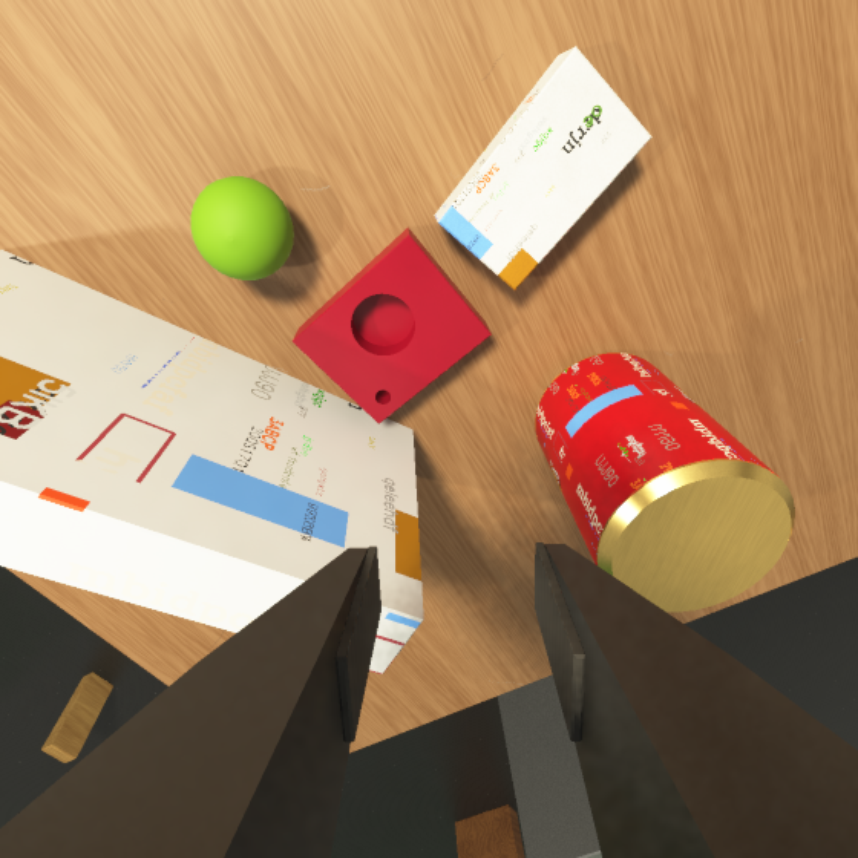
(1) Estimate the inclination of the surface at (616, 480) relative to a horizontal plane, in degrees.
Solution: 90
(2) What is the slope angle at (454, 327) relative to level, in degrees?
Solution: 0
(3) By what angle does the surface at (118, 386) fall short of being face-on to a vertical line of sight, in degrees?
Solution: 90
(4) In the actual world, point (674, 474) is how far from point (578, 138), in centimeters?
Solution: 13.2
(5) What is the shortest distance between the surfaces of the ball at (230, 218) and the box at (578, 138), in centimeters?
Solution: 6.0
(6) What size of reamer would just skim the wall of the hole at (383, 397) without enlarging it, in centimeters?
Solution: 0.8
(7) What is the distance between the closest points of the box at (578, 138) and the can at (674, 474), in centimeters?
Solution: 5.8
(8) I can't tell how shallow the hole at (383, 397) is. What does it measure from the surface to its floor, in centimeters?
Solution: 0.9
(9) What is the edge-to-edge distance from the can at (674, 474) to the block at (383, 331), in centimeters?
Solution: 4.8
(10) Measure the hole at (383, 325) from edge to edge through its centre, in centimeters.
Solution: 2.9
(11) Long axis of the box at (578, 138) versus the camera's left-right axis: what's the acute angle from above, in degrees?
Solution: 50
